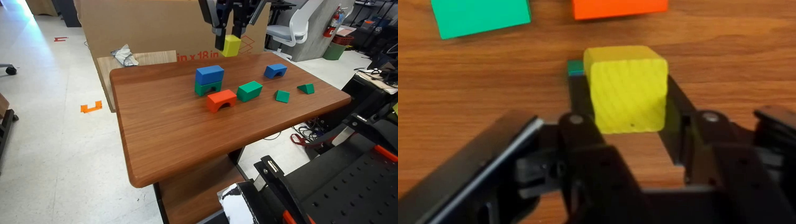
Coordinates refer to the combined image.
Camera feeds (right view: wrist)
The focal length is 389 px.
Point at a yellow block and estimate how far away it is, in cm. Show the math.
Position in the image: (628, 93)
Endpoints: (590, 91), (667, 87)
Size in the image = sqrt((667 - 590)^2 + (91 - 87)^2) = 77 px
Physical size ≈ 3.0 cm
Depth = focal length * physical size / size in the image = 389 * 3.0 / 77 = 15.2 cm
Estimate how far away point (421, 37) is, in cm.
28.4
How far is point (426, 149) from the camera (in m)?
0.308
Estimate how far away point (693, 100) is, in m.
0.298
